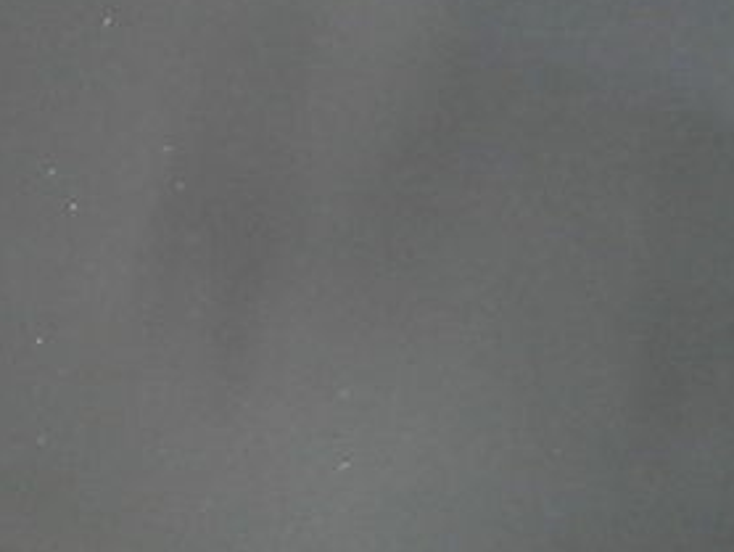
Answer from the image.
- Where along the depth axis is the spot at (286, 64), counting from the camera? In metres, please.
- Roughly 0.310 metres.
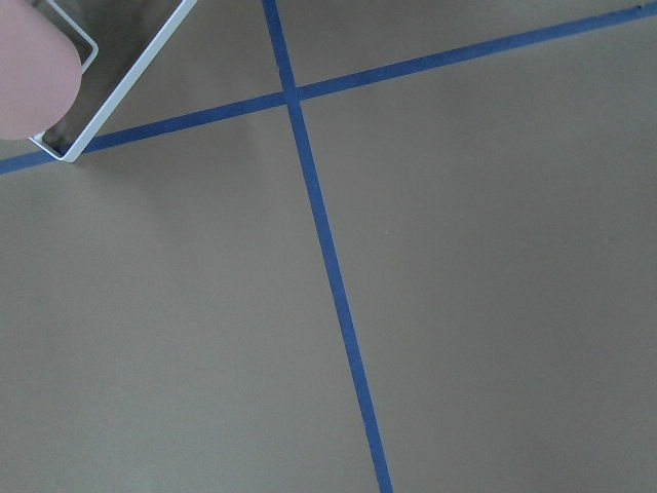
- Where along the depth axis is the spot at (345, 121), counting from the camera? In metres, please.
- Roughly 0.356 metres.
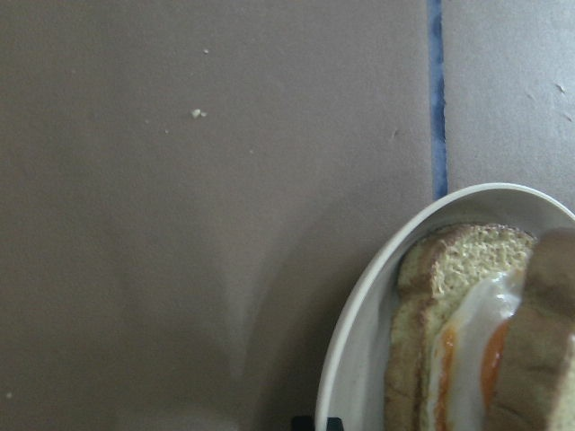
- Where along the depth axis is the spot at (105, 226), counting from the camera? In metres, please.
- Roughly 0.141 metres.
